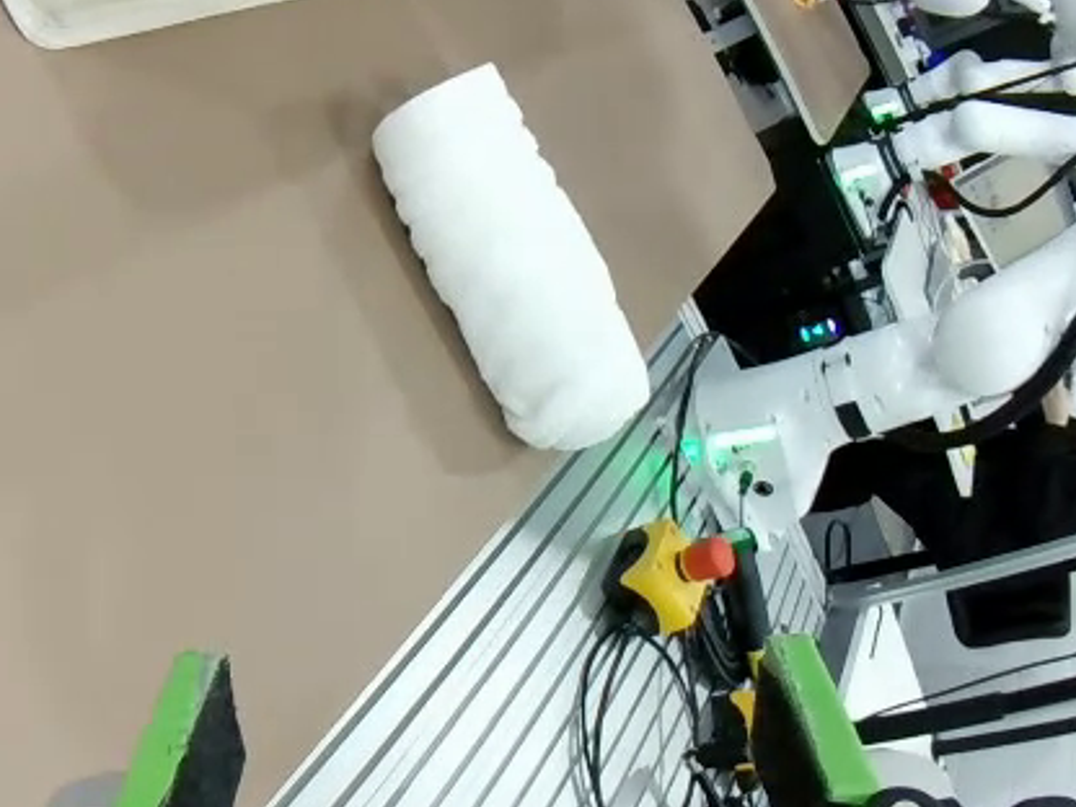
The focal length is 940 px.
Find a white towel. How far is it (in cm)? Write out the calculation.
Location: (510, 249)
Opposite edges: (423, 94), (606, 439)
Apparent size = √((606 - 423)² + (439 - 94)²) = 391 px
True size ≈ 20.8 cm
Distance from the camera = focal length · true size / apparent size = 940 · 20.8 / 391 = 50.0 cm
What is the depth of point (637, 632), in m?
0.817
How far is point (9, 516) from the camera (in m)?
0.299
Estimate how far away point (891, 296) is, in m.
2.026
